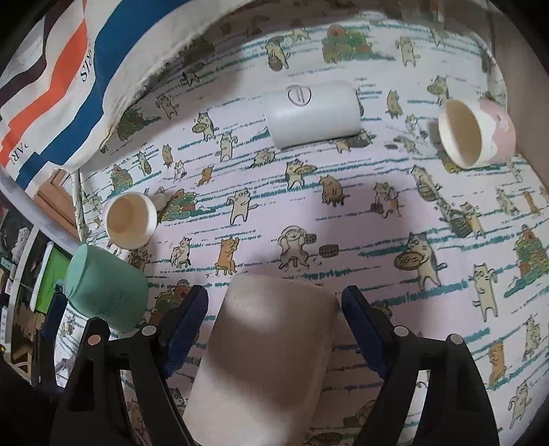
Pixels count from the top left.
> Of the beige cup at 270,350 and the spot at 387,92, which lies nearer to the camera?
The beige cup at 270,350
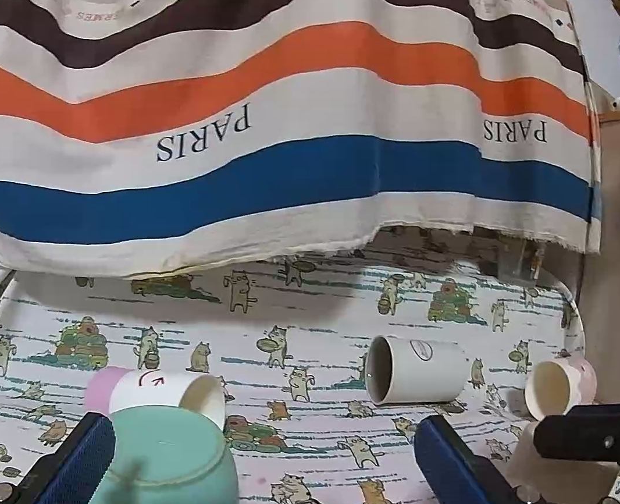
> Of the cat-print cloth at 322,477 and the white mug at 415,369, which lies nearer to the camera?
The cat-print cloth
